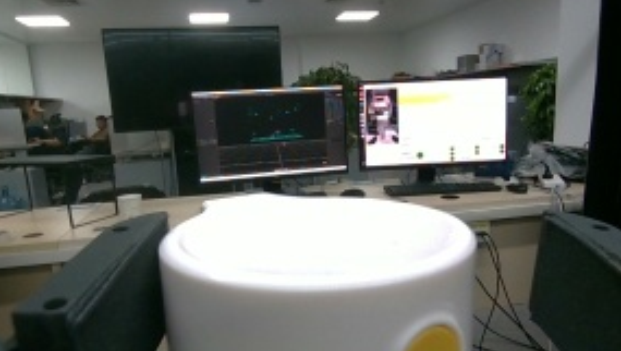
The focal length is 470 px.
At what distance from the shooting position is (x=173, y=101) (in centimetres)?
319.2

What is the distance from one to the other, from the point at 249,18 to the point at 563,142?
115.86 inches

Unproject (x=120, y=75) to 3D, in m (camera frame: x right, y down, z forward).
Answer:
(-1.214, -0.638, 3.080)

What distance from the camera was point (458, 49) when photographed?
4.974 metres

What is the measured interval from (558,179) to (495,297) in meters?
0.486

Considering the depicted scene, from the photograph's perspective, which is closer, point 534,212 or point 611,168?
point 611,168

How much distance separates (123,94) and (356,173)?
1833 mm

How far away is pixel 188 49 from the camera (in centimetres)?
321.2

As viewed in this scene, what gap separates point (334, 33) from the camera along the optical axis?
15.637 ft

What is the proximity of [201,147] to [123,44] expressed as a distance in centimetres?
172.8

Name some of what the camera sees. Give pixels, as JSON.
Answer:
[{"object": "cap", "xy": [319, 323]}]

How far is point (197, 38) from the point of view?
3.229 meters

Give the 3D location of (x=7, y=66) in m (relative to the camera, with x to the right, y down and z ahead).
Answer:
(-2.357, -0.845, 3.737)

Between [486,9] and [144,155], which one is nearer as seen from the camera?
[144,155]

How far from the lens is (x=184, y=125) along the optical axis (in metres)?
3.230

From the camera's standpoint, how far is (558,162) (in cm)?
174.4

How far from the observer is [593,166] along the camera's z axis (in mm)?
1226
